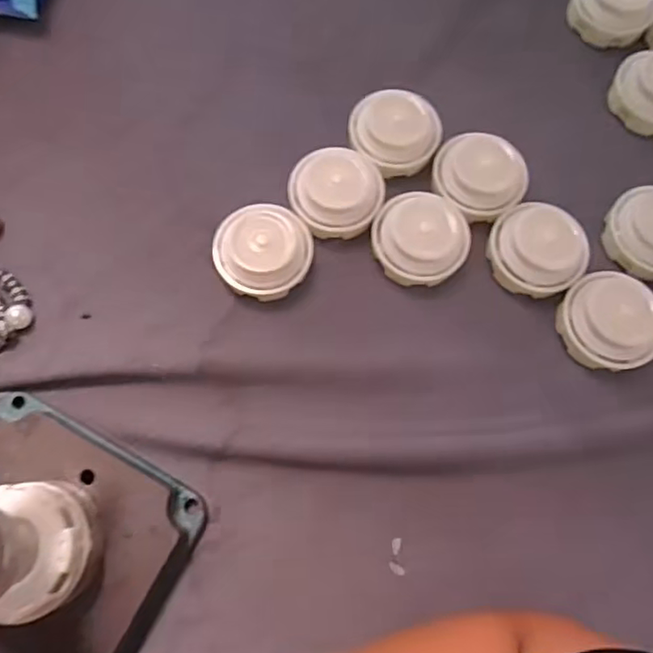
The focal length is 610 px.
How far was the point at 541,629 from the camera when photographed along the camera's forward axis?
0.28m

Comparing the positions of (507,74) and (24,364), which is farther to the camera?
(507,74)

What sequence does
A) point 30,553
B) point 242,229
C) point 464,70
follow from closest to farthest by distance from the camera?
point 30,553, point 242,229, point 464,70

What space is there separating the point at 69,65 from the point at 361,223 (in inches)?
10.25

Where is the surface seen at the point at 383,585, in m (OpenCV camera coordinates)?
(0.033, 0.151, 0.362)

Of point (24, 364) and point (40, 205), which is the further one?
point (40, 205)

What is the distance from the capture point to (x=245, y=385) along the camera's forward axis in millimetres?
384

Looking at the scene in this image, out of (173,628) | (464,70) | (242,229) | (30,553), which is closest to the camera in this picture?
(30,553)

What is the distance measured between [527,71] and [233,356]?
322 mm

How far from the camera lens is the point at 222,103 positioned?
443mm

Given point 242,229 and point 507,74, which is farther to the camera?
point 507,74

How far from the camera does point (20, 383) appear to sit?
37.6cm

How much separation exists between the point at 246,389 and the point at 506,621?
189 mm

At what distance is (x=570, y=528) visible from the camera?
364mm

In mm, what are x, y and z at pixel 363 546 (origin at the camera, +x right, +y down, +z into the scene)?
(22, 131, 368)

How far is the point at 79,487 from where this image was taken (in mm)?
337

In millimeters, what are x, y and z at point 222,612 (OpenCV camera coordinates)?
(-60, 164, 354)

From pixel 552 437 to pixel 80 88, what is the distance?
0.41 metres

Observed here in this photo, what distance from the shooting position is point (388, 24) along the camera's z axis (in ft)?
1.55

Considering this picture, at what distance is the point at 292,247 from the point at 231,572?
0.20 meters

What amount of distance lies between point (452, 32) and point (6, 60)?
0.34 metres

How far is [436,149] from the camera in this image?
0.42 metres

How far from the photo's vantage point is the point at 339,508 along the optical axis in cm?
37.3
